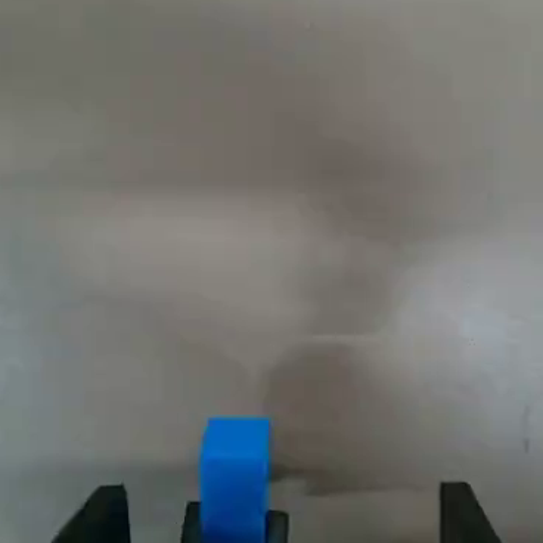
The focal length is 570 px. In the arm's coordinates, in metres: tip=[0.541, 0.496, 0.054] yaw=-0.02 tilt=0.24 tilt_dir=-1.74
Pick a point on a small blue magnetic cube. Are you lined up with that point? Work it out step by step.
Small blue magnetic cube: at (235, 450)
Spot straight below the gripper: (301, 399)
Offset right in the image ~ -0.011 m
Offset up in the image ~ 0.020 m (measured parallel to the ground, though from here the point appears below the landing spot)
Image right, in the arm's axes = (cos(yaw), sin(yaw)) = (cos(-0.02), sin(-0.02)) = (1.000, -0.020)
Image up, in the arm's axes = (-sin(yaw), cos(yaw)) = (0.020, 1.000)
Move = offset right * image right + offset up * image up = -0.011 * (1.000, -0.020) + 0.020 * (0.020, 1.000) = (-0.011, 0.020) m
Goal = tip + move = (0.541, 0.496) + (-0.011, 0.020) = (0.530, 0.516) m
Length of the move = sqrt((-0.011)**2 + 0.020**2) = 0.023 m
Lined up (within 0.02 m)? 0.023 >= 0.02, so no
